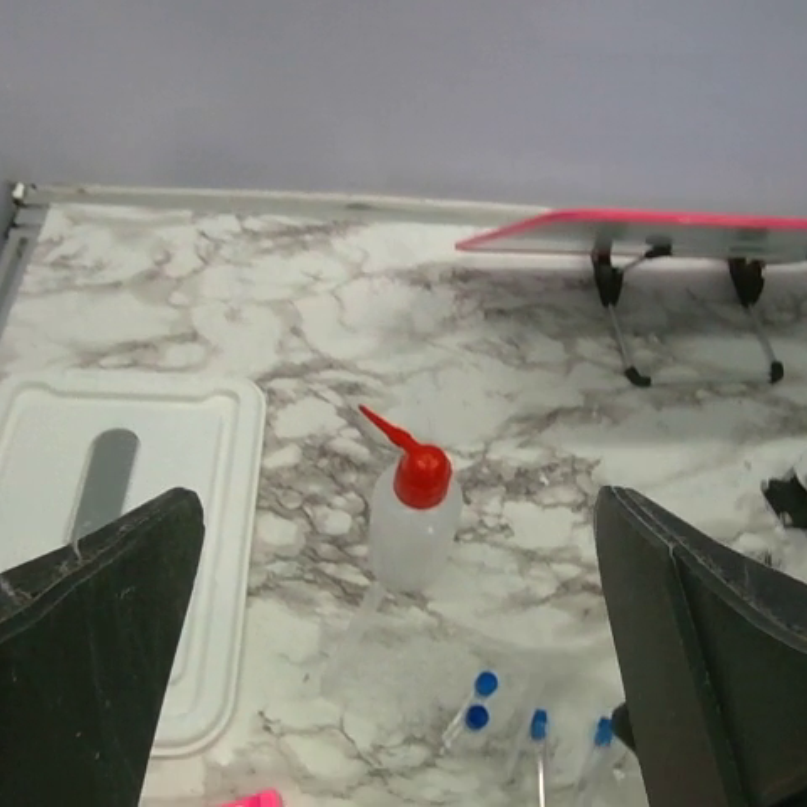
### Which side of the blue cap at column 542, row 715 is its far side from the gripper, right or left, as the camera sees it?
right

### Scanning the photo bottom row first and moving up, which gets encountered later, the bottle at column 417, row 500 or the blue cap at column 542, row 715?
the bottle

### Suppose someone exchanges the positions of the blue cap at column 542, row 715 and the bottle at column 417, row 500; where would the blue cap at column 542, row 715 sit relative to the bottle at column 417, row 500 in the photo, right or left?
left

